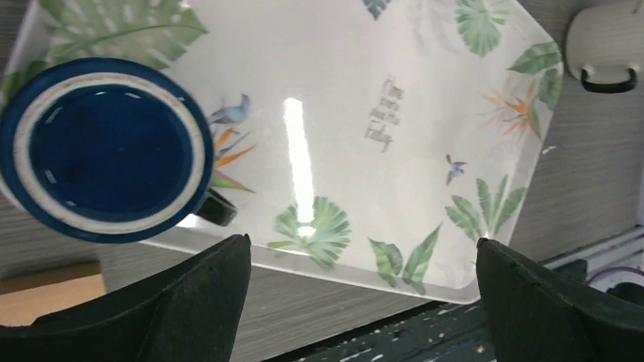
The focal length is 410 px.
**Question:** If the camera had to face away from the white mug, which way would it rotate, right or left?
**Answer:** left

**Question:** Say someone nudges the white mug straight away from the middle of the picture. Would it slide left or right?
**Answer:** right

